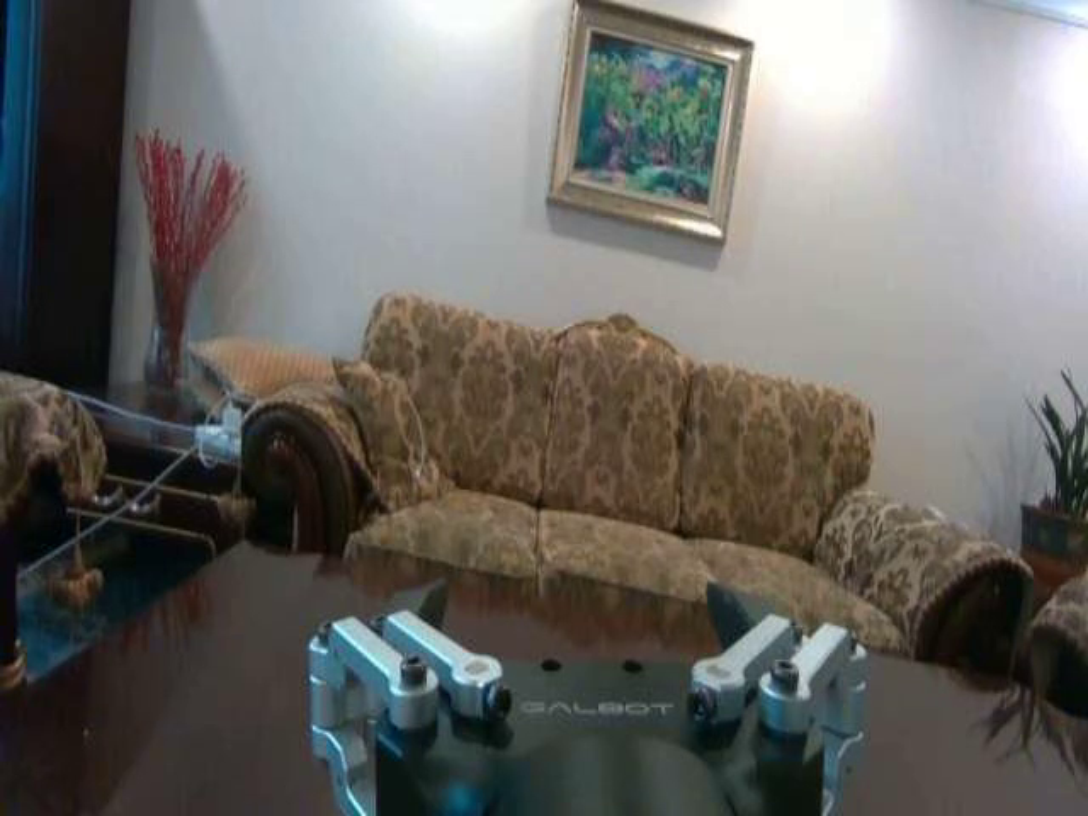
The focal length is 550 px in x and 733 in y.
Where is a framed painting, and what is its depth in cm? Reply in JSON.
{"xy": [655, 85], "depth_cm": 230.7}
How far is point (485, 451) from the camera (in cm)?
201.6
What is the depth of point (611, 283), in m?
2.369
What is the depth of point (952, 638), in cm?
152.3
